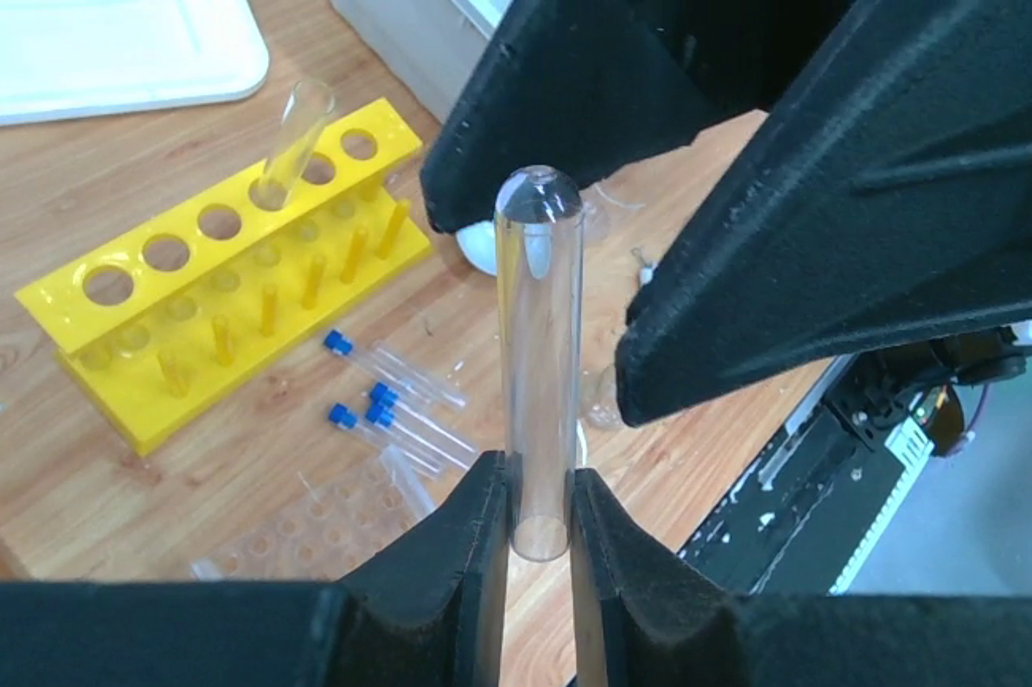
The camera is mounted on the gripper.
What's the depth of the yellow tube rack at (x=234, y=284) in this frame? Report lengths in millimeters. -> 396 mm
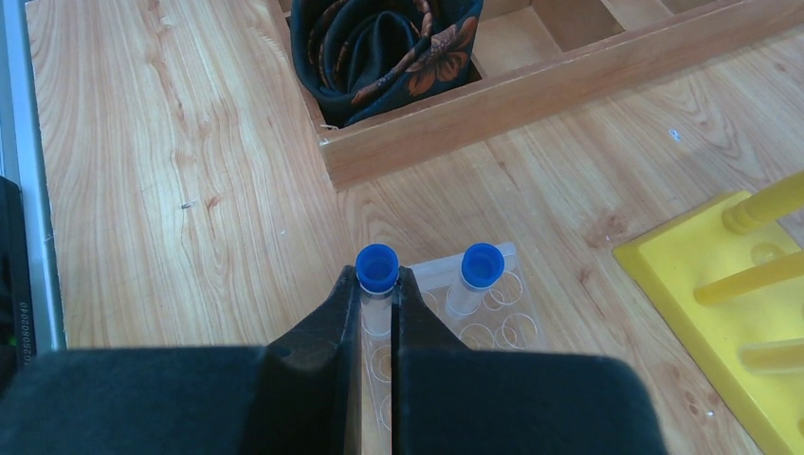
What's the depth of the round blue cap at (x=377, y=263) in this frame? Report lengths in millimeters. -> 119 mm
